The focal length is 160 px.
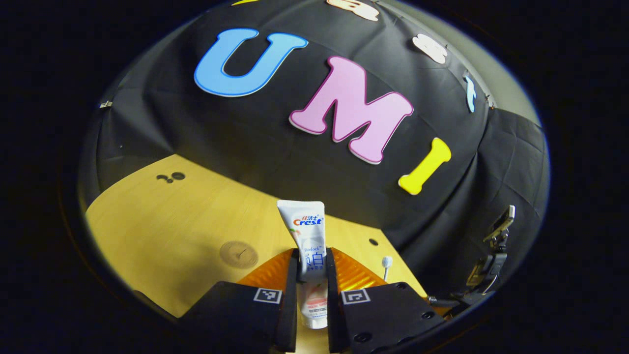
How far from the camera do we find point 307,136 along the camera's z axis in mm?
463

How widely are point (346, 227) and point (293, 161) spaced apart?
415mm

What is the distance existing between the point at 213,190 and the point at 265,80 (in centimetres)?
43.7

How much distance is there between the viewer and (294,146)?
1.579 feet

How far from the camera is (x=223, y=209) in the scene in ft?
1.380

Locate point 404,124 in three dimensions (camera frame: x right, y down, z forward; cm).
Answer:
(31.9, -22.2, 46.0)

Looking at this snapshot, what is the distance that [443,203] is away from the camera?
70.2cm

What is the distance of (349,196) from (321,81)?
0.482 meters

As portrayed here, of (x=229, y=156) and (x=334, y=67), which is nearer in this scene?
(x=334, y=67)

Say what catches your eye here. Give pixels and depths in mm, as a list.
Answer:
- toothpaste (308, 255): 113 mm

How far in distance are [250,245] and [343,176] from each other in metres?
0.397

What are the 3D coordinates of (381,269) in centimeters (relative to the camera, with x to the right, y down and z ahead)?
(26.0, 39.3, 47.3)

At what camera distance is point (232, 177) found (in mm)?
561

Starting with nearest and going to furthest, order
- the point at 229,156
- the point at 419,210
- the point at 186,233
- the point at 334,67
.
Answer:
the point at 186,233 < the point at 334,67 < the point at 229,156 < the point at 419,210

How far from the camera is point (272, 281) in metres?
0.078

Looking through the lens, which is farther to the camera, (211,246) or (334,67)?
(334,67)

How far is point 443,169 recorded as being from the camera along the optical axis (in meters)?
0.570

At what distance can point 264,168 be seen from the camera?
53.6 cm
